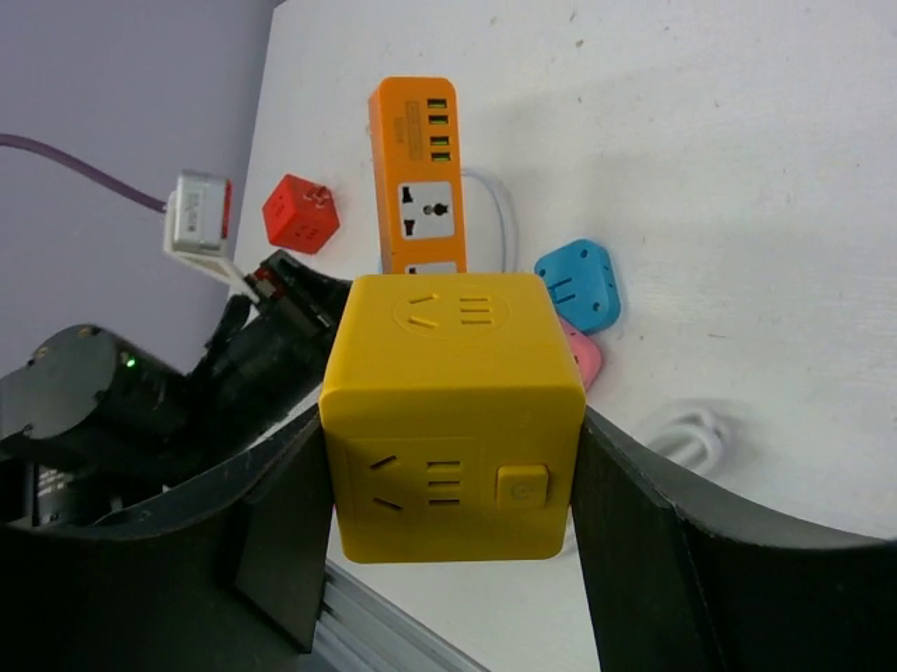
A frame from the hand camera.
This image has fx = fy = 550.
Moving at the same steady speed straight from the camera, which could the gripper reach last, the yellow cube at (453, 398) or the orange USB plug block at (412, 108)? Answer: The orange USB plug block.
Which wording, farther from or closer to, turns 'the yellow cube at (453, 398) is ___ the lens than the orange USB plug block at (412, 108)' into an incorrect statement? Answer: Farther from.
